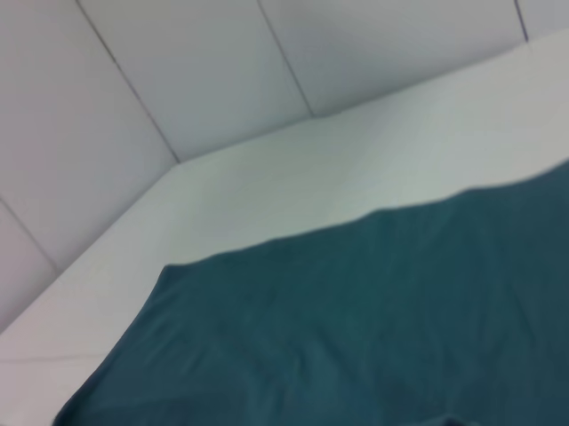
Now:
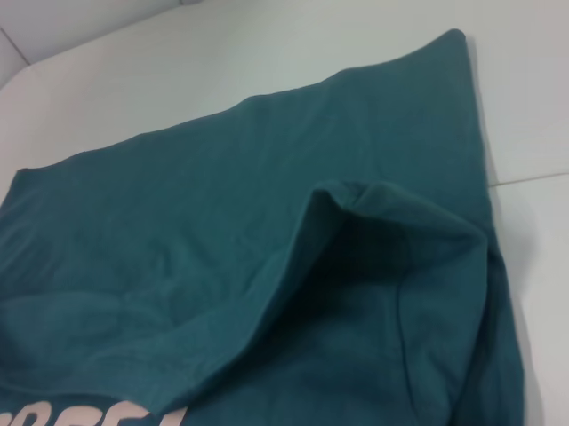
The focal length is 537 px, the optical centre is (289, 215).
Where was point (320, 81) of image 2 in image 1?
[444, 199]
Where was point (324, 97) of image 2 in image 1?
[449, 215]
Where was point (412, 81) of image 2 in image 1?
[538, 205]
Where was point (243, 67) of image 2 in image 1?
[368, 180]
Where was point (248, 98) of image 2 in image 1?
[373, 210]
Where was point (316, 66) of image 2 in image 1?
[440, 184]
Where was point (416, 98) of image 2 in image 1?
[544, 224]
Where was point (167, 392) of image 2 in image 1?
out of view
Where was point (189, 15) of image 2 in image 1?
[317, 128]
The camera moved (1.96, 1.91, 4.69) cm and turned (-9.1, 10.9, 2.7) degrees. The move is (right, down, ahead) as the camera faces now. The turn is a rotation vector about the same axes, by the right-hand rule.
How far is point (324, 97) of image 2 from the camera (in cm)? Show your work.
Match in image 1: (449, 215)
Lens distortion: small
Corrected for the turn = (449, 215) rotated by (9.1, -10.9, -2.7) degrees = (342, 125)
Disparity in y = 125 - 97 = 28 px
Pixels from centre = 125 - 215 = -90 px
Depth = (focal length · move down - pixels from centre · move ahead) / disparity = (537 · 1.91 - (-90) · 4.69) / 28 = (1025.67 - (-422.1)) / 28 = 1447.77 / 28 = 51.7 cm
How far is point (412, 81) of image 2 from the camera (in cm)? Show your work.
Match in image 1: (538, 205)
Lens distortion: small
Corrected for the turn = (538, 205) rotated by (9.1, -10.9, -2.7) degrees = (423, 113)
Disparity in y = 113 - 81 = 32 px
Pixels from centre = 113 - 215 = -102 px
Depth = (focal length · move down - pixels from centre · move ahead) / disparity = (537 · 1.91 - (-102) · 4.69) / 32 = (1025.67 - (-478.38)) / 32 = 1504.05 / 32 = 47.0 cm
